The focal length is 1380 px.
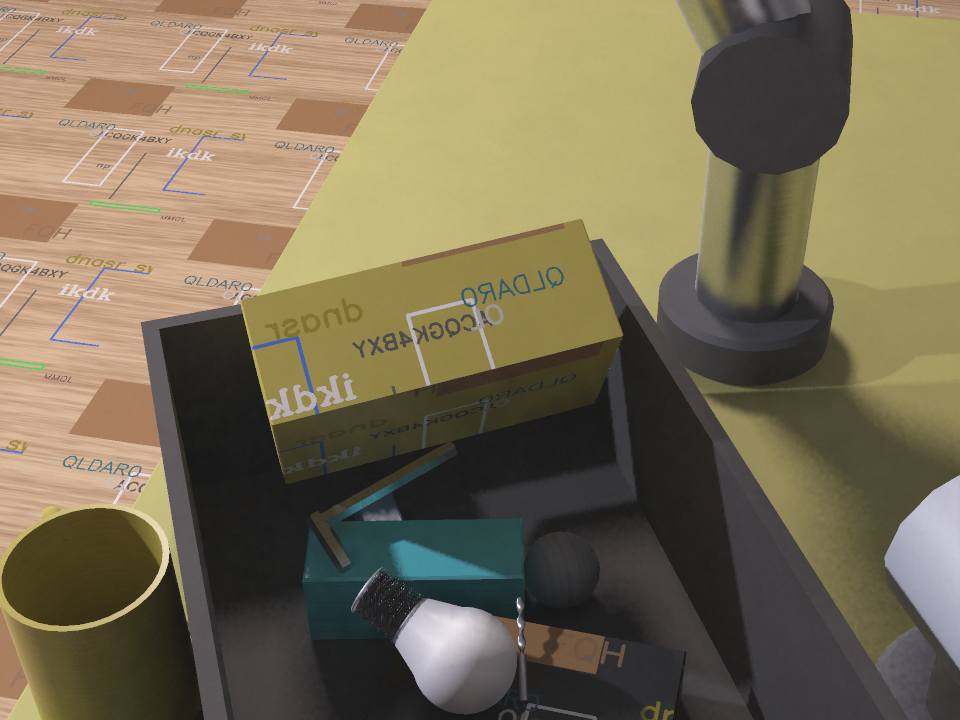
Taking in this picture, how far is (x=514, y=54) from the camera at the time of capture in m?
1.23

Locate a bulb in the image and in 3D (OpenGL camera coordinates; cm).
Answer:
(442,644), at (-1.7, -12.5, -60.8)

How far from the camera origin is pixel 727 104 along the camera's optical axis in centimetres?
75.8

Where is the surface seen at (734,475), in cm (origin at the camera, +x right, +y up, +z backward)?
(11.7, -5.3, -63.6)

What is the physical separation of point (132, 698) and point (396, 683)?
12.1cm

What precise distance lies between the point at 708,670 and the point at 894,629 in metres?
0.10

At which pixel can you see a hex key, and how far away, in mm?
(367, 496), 700 mm

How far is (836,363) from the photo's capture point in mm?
886

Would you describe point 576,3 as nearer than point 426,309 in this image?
No

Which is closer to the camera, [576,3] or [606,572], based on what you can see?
[606,572]

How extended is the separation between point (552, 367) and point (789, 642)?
0.542 feet

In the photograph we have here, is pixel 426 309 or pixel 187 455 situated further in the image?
pixel 187 455

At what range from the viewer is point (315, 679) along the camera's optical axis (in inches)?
27.37

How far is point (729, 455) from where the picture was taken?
0.65 metres

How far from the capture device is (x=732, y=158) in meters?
0.78

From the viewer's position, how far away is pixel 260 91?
2504 millimetres

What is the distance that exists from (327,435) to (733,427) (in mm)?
294

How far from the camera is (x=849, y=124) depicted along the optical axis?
3.675 ft

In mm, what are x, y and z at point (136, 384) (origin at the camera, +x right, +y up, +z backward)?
(-464, -33, -1869)
